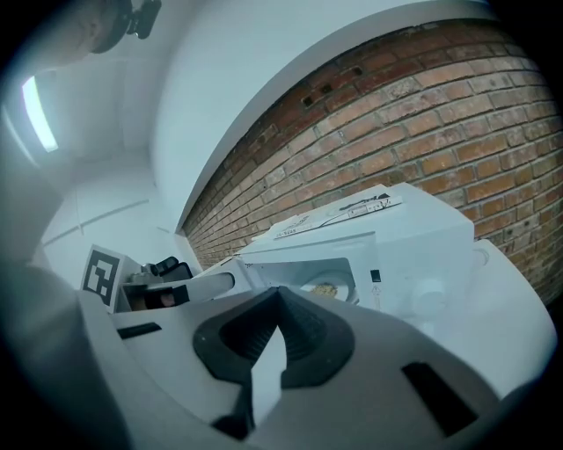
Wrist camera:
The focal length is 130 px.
Input: What's the camera's distance to the food at pixel (x=326, y=289)? Reply in plain English.
Output: It's roughly 353 millimeters from the lens.
Input: Need the closer of the point at (x=172, y=276) and the point at (x=263, y=274) to the camera. Reply in plain English.
Output: Should be the point at (x=263, y=274).
Input: State how much farther from the camera the point at (x=165, y=264) is than the point at (x=296, y=195). Reply in plain English.
Output: My estimate is 892 millimeters.
